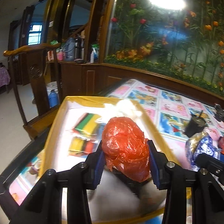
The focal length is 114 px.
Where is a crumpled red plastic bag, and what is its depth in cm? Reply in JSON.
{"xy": [124, 145], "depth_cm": 9.5}
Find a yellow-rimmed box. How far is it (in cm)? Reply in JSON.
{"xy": [56, 121], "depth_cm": 21.7}
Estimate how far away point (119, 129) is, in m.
0.104
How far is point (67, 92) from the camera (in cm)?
158.0
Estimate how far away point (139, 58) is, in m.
1.296
